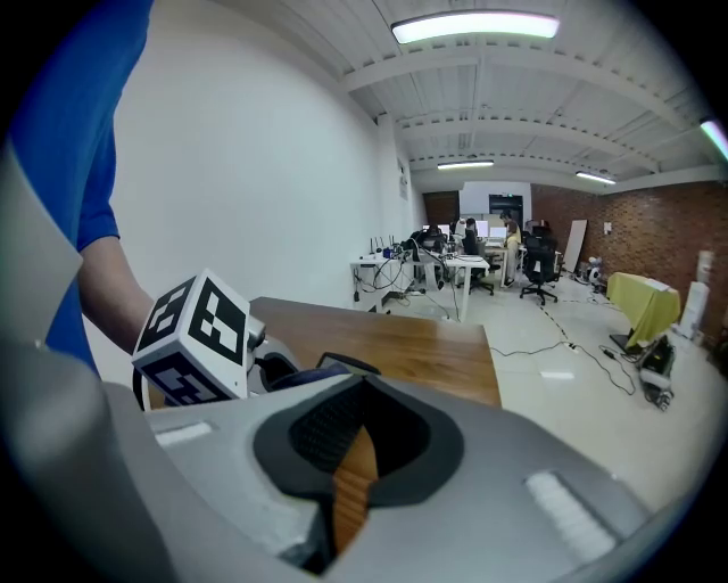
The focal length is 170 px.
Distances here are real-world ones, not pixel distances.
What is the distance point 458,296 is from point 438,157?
332.1 cm

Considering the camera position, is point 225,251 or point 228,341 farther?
point 225,251

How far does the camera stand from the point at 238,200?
0.716 m

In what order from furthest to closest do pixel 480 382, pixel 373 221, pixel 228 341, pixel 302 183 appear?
pixel 373 221, pixel 302 183, pixel 480 382, pixel 228 341

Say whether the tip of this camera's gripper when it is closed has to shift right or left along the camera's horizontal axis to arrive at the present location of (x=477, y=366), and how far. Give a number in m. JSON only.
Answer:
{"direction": "right", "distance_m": 0.229}

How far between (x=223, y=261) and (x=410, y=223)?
110.17 inches

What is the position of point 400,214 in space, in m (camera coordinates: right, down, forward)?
(0.534, -1.124, 2.366)

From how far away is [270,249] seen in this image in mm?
929

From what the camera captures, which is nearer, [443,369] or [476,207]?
[443,369]

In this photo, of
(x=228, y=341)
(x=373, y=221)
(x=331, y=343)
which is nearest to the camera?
(x=228, y=341)

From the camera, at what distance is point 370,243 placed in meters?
2.020

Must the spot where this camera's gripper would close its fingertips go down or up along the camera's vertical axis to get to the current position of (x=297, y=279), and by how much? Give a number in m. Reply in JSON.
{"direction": "up", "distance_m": 0.132}

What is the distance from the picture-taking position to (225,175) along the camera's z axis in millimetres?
625

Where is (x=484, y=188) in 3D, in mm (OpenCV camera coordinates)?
(3342, -2876, 3803)

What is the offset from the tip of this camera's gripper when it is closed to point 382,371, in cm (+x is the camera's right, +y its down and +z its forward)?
(4.2, 10.4, 20.8)

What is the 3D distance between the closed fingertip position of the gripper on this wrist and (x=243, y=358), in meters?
0.088

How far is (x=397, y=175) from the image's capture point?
7.047ft

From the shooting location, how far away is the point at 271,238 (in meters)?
0.925

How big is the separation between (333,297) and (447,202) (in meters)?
4.552

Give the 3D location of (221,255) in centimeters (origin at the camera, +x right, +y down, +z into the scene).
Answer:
(-69.8, -17.3, 68.3)

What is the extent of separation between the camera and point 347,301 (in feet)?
5.516

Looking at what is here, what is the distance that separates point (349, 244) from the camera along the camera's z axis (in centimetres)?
165.8

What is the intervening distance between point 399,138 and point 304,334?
10.827ft

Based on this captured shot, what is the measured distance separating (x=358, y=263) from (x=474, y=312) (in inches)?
66.91

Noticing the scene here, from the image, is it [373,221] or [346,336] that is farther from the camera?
[373,221]

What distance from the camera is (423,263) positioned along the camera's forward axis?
4.077ft

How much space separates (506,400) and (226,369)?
1.441 metres
